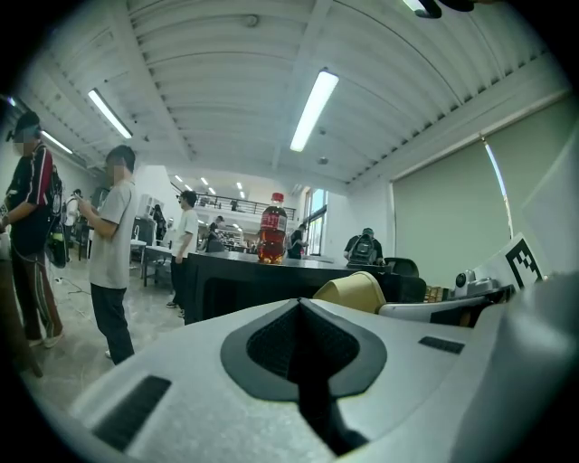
What's the distance between the red bottle at (272, 229) and the surface at (248, 165), in feet?
=> 9.3 ft
What depth does the camera see the red bottle at (272, 229) at, in feet?
=> 0.9 ft
Tell me if the surface at (184, 139) is farther away than the surface at (359, 283).
=> yep
depth of the surface at (346, 134)
(Unit: feet)
=> 5.7 ft
Who's closer to the camera, the surface at (382, 131) or the surface at (215, 164)?
=> the surface at (382, 131)
What's the camera depth reading for the surface at (248, 165), in feet?
=> 8.6 ft
Find the distance between the surface at (332, 161) and the camera. (Unit: feet)
=> 8.1 ft
